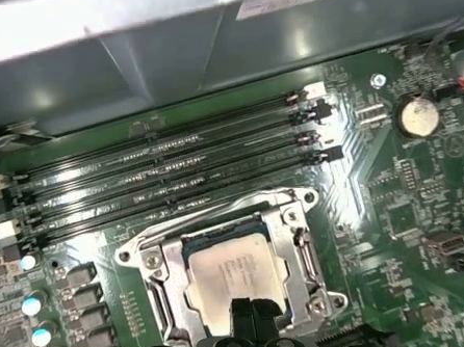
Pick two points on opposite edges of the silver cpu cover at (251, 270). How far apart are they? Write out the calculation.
Actual size ~ 8.2 cm
Edges: (150, 299), (315, 253)
Size in the image = sqrt((315 - 150)**2 + (299 - 253)**2) = 171 px
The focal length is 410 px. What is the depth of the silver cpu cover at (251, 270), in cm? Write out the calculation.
Depth = focal length * actual size / size in the image = 410 * 8.2 / 171 = 19.7 cm
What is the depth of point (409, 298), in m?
0.21
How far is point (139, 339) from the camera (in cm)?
19.7
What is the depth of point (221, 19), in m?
0.10
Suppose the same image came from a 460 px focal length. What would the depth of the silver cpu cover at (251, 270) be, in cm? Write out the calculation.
Depth = focal length * actual size / size in the image = 460 * 8.2 / 171 = 22.1 cm
